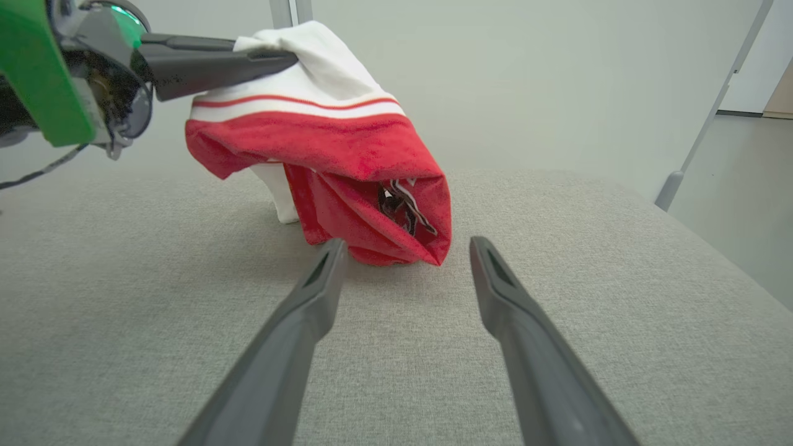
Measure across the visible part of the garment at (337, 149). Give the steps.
Physical size ≈ 16.2 cm
Edges: (245, 83), (451, 231)
Size in the image = √((451 - 245)² + (231 - 83)²) = 254 px
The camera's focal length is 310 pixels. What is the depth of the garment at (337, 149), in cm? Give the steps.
Depth = focal length × physical size / size in the image = 310 × 16.2 / 254 = 19.8 cm
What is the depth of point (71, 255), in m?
0.281
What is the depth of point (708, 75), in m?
0.667
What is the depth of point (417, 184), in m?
0.198
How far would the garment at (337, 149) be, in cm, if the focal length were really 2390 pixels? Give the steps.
Depth = focal length × physical size / size in the image = 2390 × 16.2 / 254 = 152.4 cm
